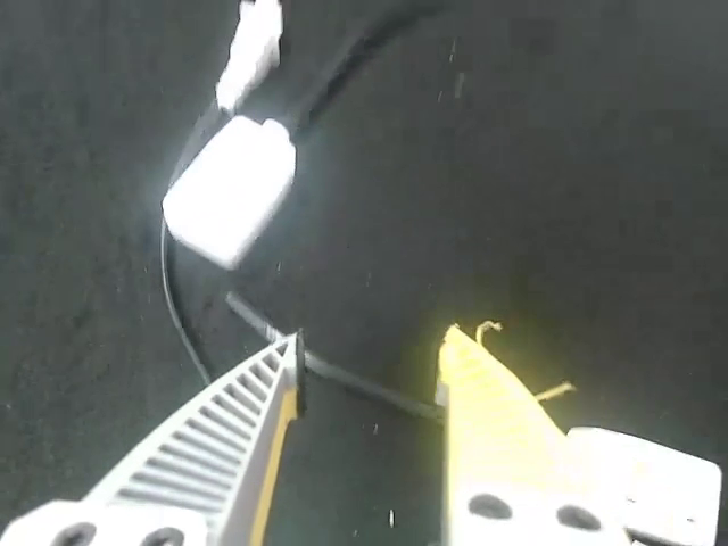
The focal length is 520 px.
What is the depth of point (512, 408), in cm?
10.0
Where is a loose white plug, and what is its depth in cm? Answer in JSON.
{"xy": [251, 51], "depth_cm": 21.1}
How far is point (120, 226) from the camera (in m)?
0.195
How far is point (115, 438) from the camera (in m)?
0.174
